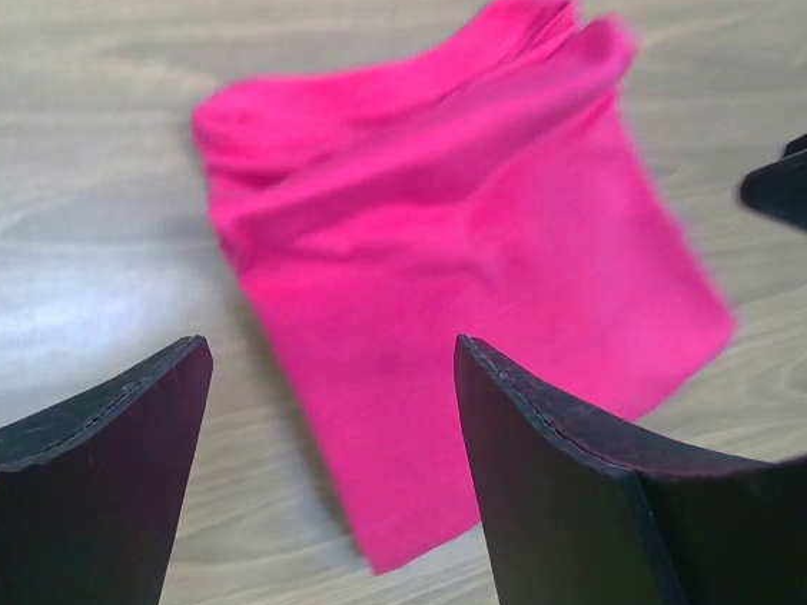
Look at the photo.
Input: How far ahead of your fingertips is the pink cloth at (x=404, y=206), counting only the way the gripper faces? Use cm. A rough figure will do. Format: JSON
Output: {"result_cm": 11}
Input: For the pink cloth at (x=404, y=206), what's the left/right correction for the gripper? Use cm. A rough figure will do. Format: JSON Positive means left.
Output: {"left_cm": -3}
